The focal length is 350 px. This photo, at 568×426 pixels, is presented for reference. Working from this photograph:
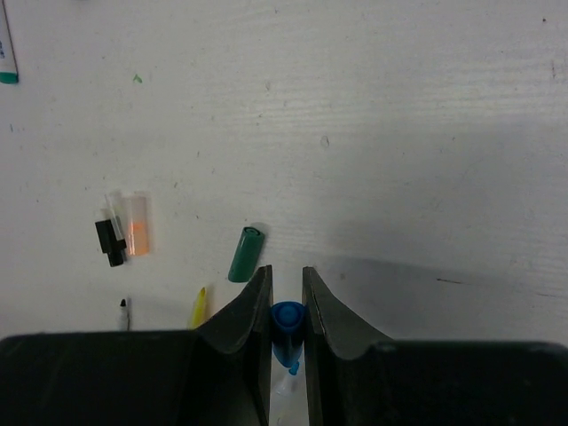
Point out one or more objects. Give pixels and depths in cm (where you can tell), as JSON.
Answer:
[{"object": "dark green cap", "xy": [246, 254], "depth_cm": 18.7}, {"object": "clear cap", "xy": [134, 226]}, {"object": "small blue pen cap", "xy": [286, 322], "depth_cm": 11.6}]

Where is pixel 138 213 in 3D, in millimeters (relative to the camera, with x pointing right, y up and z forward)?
(-102, 3, 231)

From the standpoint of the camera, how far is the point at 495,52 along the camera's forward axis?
0.127m

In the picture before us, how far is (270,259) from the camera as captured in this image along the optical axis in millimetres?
190

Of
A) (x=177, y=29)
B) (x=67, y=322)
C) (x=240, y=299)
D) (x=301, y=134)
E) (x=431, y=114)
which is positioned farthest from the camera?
(x=67, y=322)

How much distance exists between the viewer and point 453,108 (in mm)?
136

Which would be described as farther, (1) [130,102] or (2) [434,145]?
(1) [130,102]

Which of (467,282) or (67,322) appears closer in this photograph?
(467,282)

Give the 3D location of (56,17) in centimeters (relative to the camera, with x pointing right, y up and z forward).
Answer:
(-16.1, 13.8, 23.6)

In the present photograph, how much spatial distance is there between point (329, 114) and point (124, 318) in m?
0.210

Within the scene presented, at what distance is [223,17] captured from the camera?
17.6cm

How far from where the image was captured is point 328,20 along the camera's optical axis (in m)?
0.152

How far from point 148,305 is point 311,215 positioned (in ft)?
0.483

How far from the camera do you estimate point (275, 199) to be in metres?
0.181

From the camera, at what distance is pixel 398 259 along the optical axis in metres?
0.158

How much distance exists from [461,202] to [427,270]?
0.033 metres

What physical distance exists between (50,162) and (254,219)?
0.192 metres

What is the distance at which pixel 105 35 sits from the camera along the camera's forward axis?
218 millimetres
